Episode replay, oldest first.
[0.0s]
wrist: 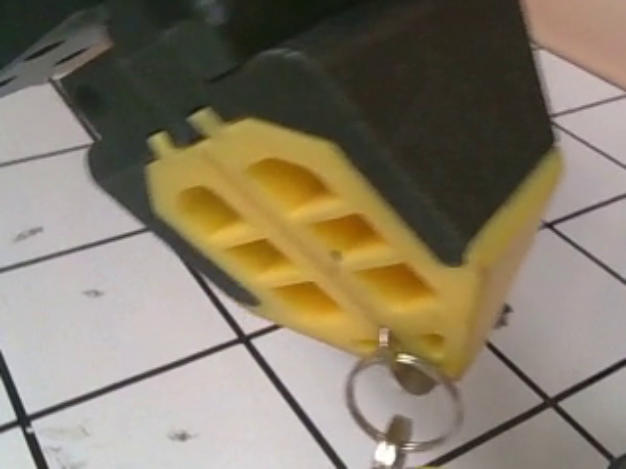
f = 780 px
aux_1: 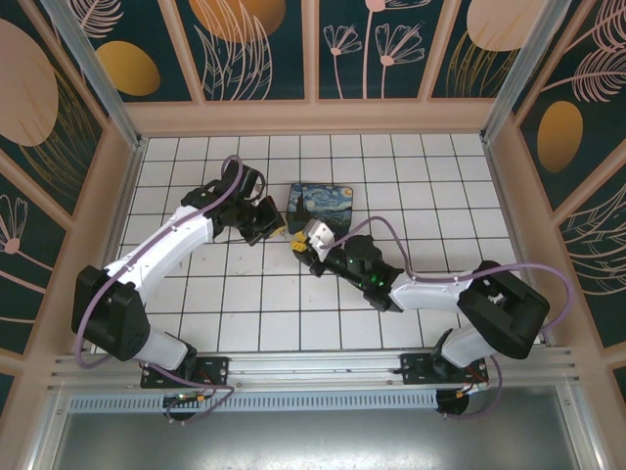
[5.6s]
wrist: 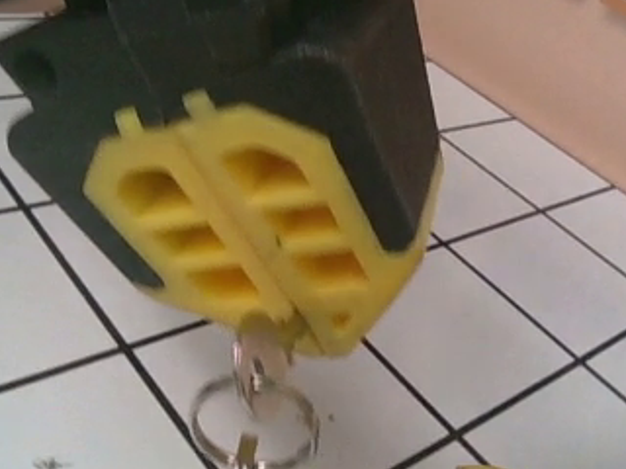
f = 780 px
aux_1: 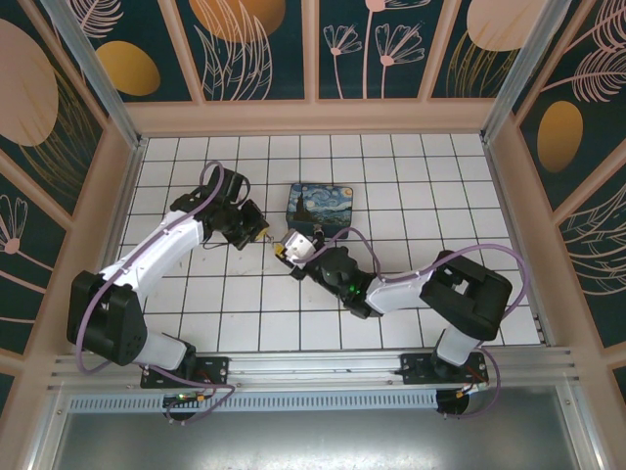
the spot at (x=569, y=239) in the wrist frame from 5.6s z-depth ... 483 mm
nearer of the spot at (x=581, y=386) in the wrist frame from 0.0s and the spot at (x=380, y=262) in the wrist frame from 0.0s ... the spot at (x=380, y=262) in the wrist frame from 0.0s
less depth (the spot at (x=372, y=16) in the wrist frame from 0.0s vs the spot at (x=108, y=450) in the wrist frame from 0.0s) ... the spot at (x=372, y=16) in the wrist frame from 0.0s
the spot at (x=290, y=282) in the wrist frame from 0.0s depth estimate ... 124 mm
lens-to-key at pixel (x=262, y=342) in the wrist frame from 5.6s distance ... 135 mm
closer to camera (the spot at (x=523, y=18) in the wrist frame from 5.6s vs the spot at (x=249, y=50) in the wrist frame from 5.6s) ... the spot at (x=249, y=50) in the wrist frame from 5.6s
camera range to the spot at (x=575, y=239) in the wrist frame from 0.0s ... 441 mm
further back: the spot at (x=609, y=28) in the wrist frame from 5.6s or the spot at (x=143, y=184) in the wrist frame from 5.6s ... the spot at (x=609, y=28) in the wrist frame from 5.6s
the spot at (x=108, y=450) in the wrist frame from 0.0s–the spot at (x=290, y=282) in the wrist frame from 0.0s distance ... 211 mm
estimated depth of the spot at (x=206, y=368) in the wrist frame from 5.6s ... 316 mm
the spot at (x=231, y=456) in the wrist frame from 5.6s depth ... 284 mm
